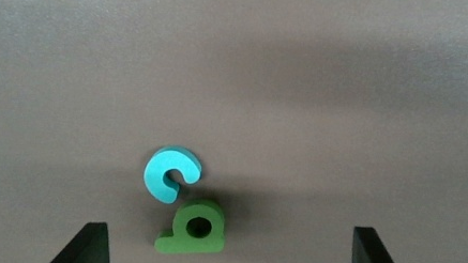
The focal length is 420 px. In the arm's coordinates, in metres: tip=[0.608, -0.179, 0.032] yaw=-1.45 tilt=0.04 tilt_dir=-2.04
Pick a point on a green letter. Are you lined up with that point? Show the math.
Green letter: at (194, 228)
Going straight down, the gripper lands at: (233, 209)
Error right in the picture ~ -0.019 m
Error up in the picture ~ -0.009 m
Picture right, in the arm's axes = (cos(yaw), sin(yaw)) = (cos(-1.45), sin(-1.45)) = (0.121, -0.993)
Picture up, in the arm's axes = (-sin(yaw), cos(yaw)) = (0.993, 0.121)
Move = error right * picture right + error up * picture up = -0.019 * (0.121, -0.993) + (-0.009) * (0.993, 0.121) = (-0.011, 0.018) m
Target = tip + move = (0.608, -0.179) + (-0.011, 0.018) = (0.597, -0.161) m
Distance to move = sqrt((-0.011)**2 + 0.018**2) = 0.021 m
Lined up (within 0.02 m)? 0.021 >= 0.02, so no
